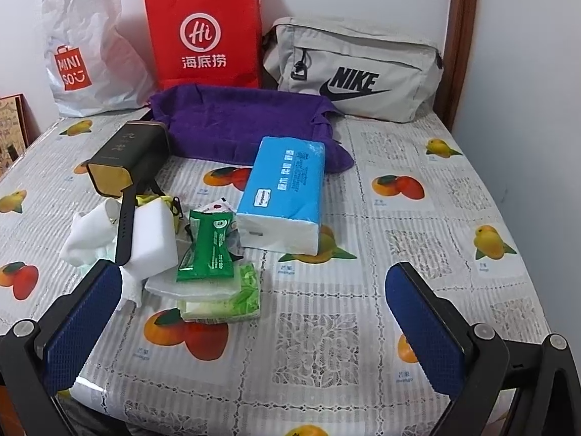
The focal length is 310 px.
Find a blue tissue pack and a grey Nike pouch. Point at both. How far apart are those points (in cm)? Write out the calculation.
Blue tissue pack: at (279, 207), depth ≈ 32.3 cm
Grey Nike pouch: at (378, 72), depth ≈ 54.9 cm
Gap across the image ≈ 31.5 cm
Depth gap = 54.9 − 32.3 = 22.6 cm
Distance = √(gap across the image² + depth gap²) = √(31.5² + 22.6²) = 38.8 cm
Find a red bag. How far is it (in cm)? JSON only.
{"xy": [203, 19], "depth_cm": 57.0}
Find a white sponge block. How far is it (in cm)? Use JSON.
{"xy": [153, 254], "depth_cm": 27.0}
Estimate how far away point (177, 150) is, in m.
0.50
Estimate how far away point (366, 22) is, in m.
0.58
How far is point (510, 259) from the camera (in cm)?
29.6
